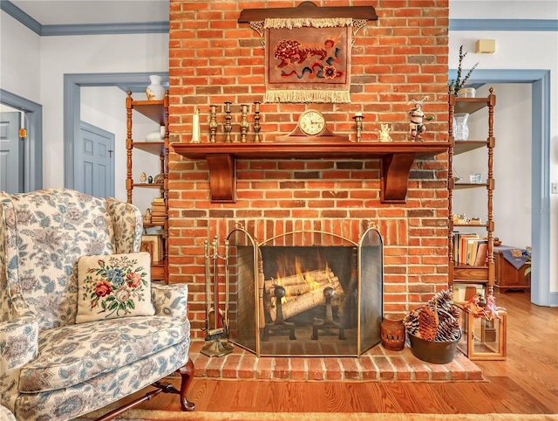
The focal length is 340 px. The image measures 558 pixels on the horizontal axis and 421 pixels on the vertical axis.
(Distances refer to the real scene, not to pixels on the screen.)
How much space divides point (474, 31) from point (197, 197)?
3.07 m

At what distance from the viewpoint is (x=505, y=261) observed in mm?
3949

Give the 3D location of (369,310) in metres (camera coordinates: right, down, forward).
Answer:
(0.57, 0.63, 2.16)

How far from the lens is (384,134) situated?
2.22 meters

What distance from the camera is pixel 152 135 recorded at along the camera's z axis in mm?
2695

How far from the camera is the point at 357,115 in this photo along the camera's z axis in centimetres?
224

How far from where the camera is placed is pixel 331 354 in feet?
6.86

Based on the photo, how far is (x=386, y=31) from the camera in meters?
2.33

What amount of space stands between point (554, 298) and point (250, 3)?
386cm

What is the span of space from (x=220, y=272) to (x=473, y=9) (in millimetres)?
3185

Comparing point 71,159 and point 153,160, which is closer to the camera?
point 71,159

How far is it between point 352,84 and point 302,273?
133 cm

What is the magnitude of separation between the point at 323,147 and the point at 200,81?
1001mm

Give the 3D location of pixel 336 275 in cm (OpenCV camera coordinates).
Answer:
(36, 41, 213)

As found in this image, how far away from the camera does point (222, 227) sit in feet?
7.72

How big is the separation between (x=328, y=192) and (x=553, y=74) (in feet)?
9.18

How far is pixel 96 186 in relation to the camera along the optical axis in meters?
4.06

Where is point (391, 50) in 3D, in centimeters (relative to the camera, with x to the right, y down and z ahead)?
(77, -110, 233)

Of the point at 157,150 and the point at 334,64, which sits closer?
the point at 334,64

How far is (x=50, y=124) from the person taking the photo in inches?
128

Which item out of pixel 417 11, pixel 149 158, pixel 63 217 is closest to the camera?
pixel 63 217

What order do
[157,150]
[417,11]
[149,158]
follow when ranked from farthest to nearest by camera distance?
[149,158] > [157,150] > [417,11]

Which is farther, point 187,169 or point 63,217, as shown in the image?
point 187,169
